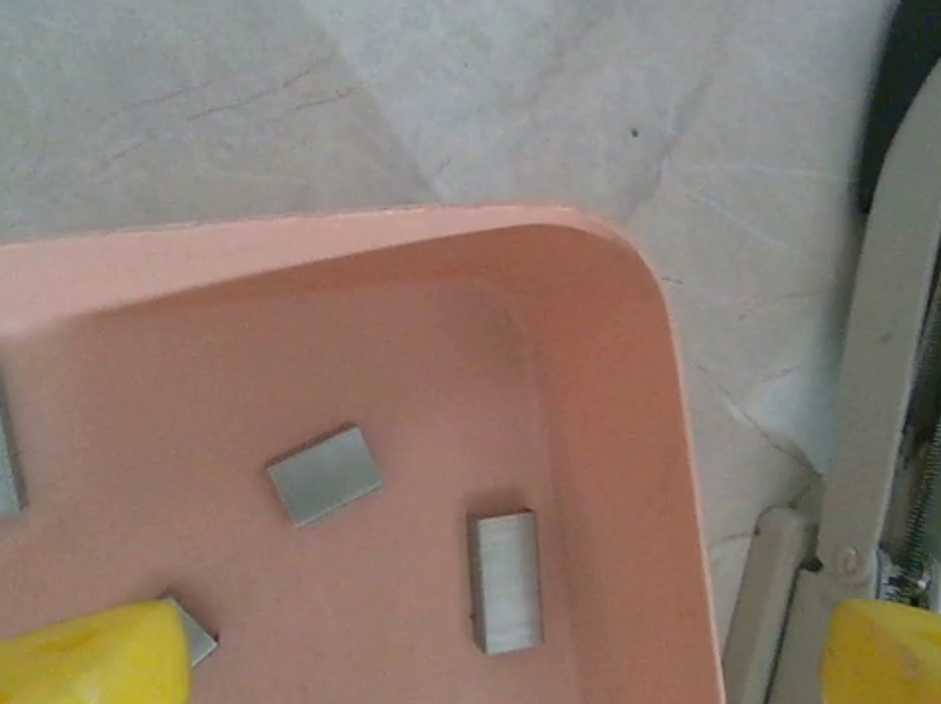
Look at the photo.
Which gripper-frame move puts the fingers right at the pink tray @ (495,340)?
0.1 centimetres to the left, 0.5 centimetres up, 7.3 centimetres forward
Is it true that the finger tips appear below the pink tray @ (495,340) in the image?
yes
